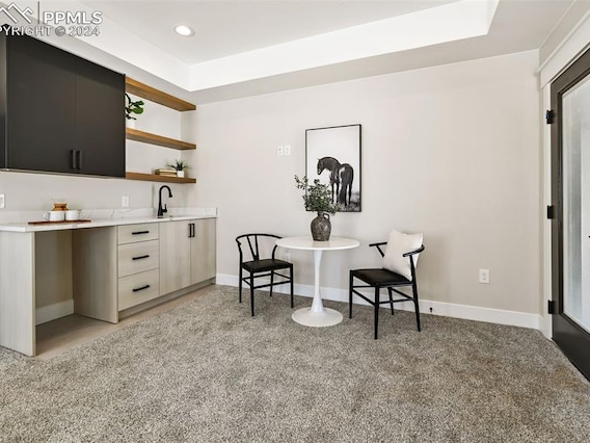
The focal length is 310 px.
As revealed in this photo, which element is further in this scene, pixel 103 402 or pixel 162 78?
pixel 162 78

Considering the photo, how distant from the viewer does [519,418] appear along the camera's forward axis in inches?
57.3

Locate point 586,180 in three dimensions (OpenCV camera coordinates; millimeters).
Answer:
(1815, -255, 1864)

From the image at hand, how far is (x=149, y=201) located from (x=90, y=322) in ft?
5.04

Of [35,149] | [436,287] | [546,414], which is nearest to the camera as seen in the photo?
[546,414]

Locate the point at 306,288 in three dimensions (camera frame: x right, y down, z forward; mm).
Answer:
(140, 761, 3499)

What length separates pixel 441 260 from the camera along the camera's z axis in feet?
9.43

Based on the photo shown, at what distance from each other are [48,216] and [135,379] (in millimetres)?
1703

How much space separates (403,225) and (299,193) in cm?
120

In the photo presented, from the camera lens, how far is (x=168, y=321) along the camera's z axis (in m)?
2.78

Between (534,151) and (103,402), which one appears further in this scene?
(534,151)

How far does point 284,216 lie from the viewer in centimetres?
362

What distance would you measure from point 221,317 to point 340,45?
2.71m

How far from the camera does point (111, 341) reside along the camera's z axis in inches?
93.6

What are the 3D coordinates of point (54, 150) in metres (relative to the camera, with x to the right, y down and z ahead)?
(-1.94, -0.57, 2.55)

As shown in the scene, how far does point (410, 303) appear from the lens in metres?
2.99

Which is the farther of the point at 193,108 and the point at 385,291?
the point at 193,108

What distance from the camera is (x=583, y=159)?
190cm

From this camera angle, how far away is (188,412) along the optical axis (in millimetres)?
1550

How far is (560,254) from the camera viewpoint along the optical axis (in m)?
2.16

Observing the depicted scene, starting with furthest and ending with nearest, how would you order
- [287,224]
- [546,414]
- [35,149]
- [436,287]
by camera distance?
1. [287,224]
2. [436,287]
3. [35,149]
4. [546,414]

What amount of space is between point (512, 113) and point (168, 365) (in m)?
3.30

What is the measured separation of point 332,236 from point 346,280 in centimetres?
49
